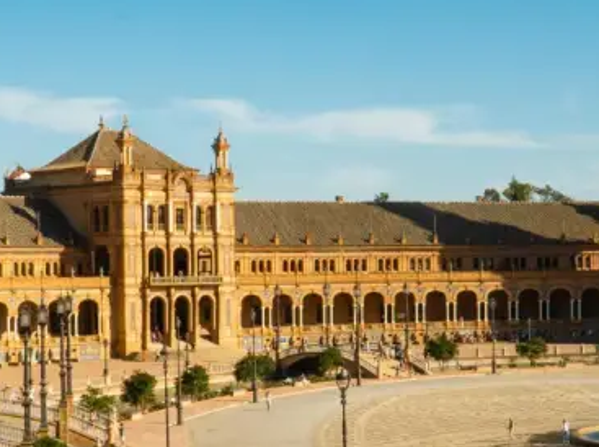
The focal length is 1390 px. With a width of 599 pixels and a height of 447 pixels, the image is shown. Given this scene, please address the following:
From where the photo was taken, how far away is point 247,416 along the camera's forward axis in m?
79.1

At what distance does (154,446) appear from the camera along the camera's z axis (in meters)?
67.2

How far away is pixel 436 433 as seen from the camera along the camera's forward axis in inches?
2776

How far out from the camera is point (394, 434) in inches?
2759

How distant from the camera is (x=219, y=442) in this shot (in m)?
68.1

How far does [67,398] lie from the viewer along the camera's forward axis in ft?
223
